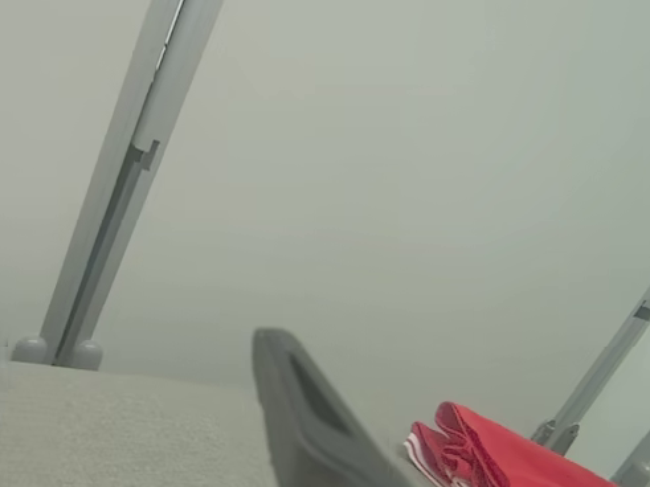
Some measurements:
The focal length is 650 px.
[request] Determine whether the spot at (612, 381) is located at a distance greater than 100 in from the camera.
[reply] no
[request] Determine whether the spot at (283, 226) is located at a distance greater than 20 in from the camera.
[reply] yes
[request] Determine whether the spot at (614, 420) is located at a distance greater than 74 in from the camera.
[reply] no
